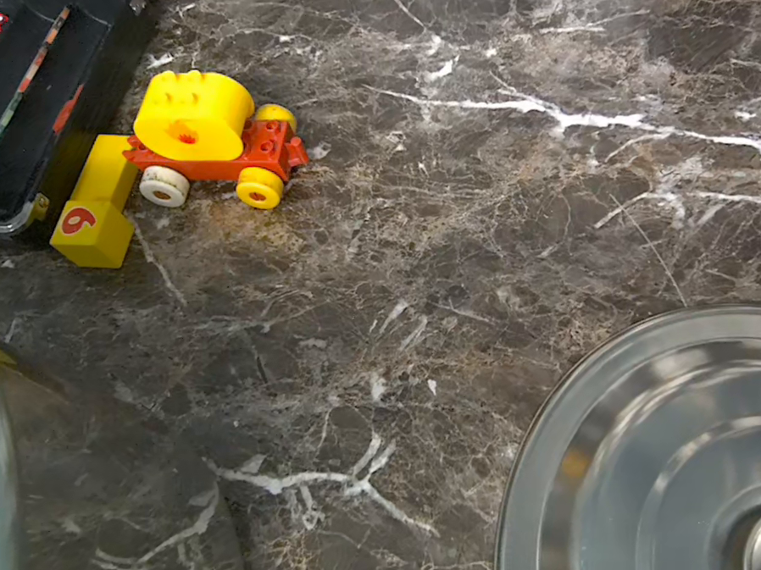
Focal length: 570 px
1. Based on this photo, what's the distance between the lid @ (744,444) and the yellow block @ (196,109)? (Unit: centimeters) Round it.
Close to 34 cm.
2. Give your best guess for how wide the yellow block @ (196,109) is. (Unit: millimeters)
64 mm or so.
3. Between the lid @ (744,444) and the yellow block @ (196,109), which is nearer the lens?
Closer: the lid
